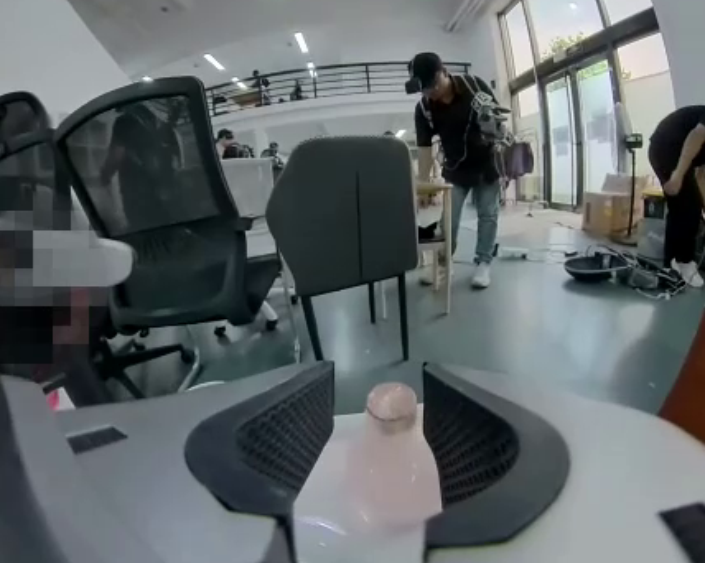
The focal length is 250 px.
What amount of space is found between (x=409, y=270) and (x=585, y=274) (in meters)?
1.30

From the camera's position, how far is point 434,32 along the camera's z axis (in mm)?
3394

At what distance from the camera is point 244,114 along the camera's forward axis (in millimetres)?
4124

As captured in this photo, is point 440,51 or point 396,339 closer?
point 396,339

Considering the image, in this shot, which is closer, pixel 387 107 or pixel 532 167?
pixel 532 167

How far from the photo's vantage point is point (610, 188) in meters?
1.80

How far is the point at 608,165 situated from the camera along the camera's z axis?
2.03m

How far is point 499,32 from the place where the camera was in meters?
2.76

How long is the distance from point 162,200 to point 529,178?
16.211 ft

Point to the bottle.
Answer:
(386, 460)

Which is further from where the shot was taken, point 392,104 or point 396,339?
point 392,104

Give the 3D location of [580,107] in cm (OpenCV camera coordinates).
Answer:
(321.4, -237.3, 211.0)

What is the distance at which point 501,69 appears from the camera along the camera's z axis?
10.149 feet

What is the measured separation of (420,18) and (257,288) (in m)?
6.05

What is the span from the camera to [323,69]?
3.84 m

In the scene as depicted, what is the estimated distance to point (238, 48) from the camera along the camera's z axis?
3487mm

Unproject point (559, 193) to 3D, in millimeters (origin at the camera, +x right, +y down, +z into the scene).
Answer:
(3305, -1320, 3016)

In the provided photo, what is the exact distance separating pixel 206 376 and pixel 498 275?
173.5 cm
